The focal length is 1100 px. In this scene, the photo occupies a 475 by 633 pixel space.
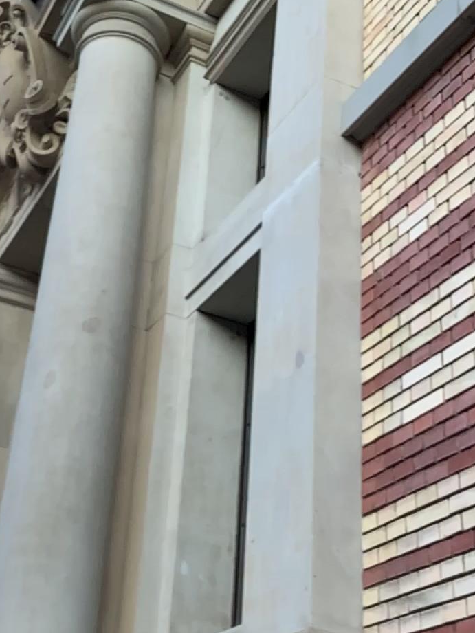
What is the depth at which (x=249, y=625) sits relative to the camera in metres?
4.50

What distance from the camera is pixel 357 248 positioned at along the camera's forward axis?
502 cm

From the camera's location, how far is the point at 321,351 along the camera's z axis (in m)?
4.82

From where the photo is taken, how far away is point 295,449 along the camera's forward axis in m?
4.64

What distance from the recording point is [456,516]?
385 cm

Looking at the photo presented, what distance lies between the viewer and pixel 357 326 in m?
4.83

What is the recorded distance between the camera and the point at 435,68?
191 inches

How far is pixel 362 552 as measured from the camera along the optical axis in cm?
428
